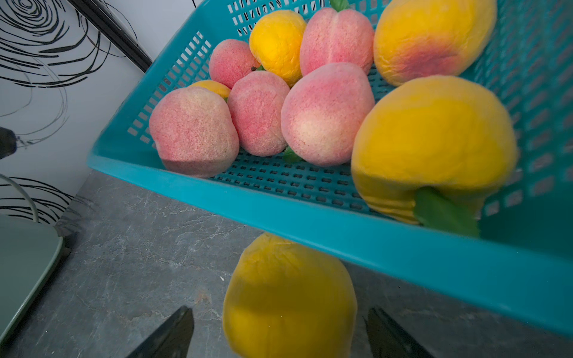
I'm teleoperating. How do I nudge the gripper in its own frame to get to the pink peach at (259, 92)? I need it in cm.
left by 2.5 centimetres, then up by 7.1 centimetres, then forward by 13.4 centimetres

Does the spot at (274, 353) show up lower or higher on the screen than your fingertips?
lower

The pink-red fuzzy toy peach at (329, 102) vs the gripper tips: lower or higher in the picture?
higher

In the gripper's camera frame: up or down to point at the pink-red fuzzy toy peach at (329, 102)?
up

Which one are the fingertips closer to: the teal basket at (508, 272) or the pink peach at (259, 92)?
the teal basket

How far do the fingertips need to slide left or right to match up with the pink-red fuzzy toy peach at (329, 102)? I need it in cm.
right by 2.7 centimetres

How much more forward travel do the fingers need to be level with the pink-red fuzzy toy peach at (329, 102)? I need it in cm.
7.9 centimetres

